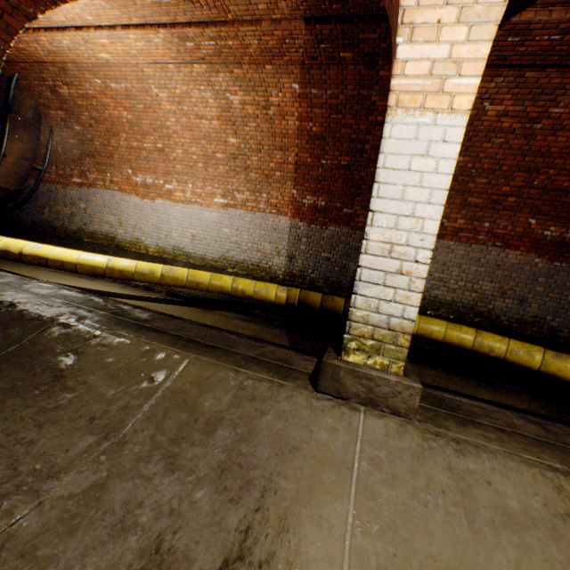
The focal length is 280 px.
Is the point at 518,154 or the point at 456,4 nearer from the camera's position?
the point at 456,4

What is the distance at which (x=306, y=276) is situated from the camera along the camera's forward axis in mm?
7090

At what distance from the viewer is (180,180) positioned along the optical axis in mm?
7852

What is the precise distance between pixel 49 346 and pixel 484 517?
113 inches

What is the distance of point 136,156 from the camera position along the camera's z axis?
8.08 m

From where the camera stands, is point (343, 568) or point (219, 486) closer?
point (343, 568)

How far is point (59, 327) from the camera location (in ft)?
7.54

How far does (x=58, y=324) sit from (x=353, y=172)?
6.09m

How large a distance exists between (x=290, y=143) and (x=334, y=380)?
612cm

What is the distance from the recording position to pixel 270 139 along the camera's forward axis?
6.69 m

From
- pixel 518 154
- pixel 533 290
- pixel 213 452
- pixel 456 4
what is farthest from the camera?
pixel 533 290

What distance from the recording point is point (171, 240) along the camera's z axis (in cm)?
809

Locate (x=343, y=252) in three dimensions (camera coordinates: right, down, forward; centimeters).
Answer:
(140, -78, 682)

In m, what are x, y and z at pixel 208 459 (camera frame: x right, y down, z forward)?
(-0.40, 0.91, 1.48)

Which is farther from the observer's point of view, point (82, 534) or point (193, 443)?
point (193, 443)

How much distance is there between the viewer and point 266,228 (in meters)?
7.30

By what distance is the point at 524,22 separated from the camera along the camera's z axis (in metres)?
3.54

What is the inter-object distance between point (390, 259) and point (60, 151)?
36.5 ft

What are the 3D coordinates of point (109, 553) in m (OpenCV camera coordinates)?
(-0.65, 0.99, 1.05)

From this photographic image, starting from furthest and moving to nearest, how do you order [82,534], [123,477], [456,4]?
1. [456,4]
2. [123,477]
3. [82,534]

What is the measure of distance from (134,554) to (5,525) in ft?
1.66

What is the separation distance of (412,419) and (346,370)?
19.0 inches

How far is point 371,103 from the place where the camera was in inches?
216
